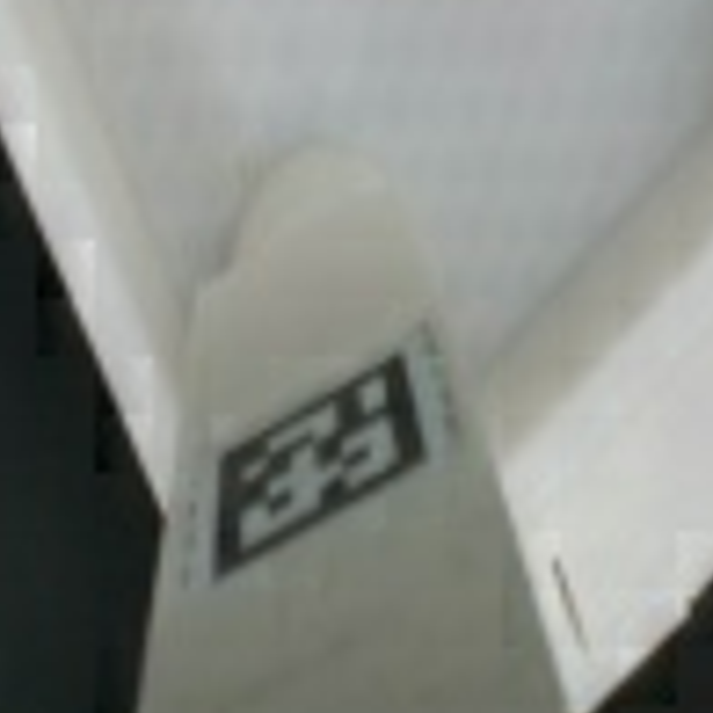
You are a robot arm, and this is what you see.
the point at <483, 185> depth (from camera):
189mm.
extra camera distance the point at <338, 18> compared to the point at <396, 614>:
94mm.
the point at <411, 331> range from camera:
129mm.
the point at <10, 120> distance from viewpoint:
156mm.
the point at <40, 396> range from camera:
192mm.
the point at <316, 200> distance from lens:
179mm.
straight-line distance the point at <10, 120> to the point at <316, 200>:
46mm.
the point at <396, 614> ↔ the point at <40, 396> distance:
117mm.
